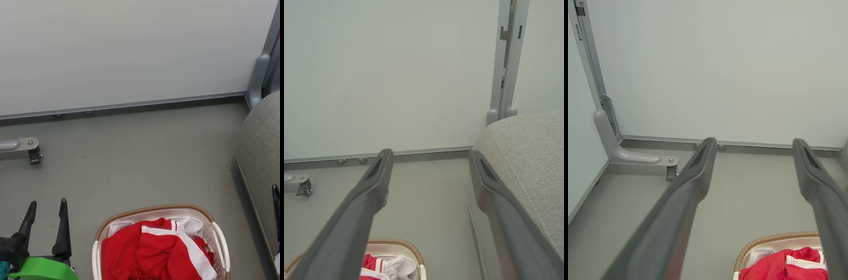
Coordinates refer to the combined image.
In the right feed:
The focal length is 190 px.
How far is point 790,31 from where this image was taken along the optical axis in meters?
0.558

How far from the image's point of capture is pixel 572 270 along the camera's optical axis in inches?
17.44

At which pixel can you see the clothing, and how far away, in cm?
[783, 264], 35.2 cm

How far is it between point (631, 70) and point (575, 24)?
19.4cm

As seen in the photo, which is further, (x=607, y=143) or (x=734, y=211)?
(x=607, y=143)

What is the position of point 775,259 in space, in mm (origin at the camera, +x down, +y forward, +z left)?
(247, 361, -135)

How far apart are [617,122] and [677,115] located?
9.25 inches

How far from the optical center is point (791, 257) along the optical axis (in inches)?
14.08

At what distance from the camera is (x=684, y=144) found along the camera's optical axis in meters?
0.829

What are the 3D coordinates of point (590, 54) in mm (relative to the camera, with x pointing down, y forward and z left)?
(-257, 653, 348)

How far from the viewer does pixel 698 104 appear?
74.1 centimetres

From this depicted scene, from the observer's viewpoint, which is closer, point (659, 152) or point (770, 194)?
point (770, 194)

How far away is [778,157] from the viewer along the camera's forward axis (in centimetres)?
77.2

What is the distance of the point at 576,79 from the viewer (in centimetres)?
53.8

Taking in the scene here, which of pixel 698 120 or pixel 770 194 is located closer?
pixel 770 194

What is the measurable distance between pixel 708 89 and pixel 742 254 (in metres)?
0.534

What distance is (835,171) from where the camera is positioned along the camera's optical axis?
27.96 inches

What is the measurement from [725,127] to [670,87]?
0.818 feet
